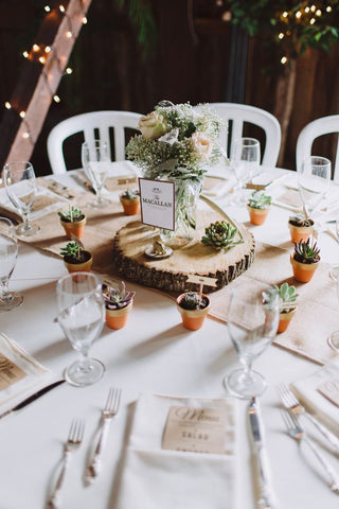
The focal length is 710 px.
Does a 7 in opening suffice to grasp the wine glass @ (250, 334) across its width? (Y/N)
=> Y
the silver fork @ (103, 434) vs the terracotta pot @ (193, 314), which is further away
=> I think the terracotta pot.
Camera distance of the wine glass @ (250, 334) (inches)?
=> 44 in.
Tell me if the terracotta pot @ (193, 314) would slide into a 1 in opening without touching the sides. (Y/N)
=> N
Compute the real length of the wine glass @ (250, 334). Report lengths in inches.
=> I'd put the wine glass @ (250, 334) at 7 in.
